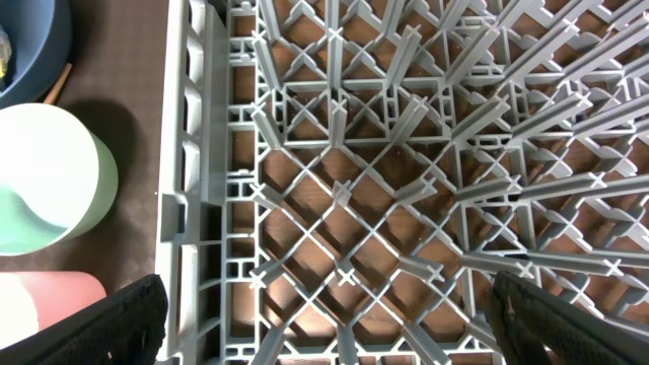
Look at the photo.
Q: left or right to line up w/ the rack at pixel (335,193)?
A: Right
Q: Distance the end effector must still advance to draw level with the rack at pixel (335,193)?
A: 17.1 cm
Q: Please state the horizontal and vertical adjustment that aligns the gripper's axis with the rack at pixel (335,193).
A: 1.0 cm right; 5.1 cm down
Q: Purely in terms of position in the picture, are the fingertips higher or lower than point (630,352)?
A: Higher
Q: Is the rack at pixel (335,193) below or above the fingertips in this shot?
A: Above
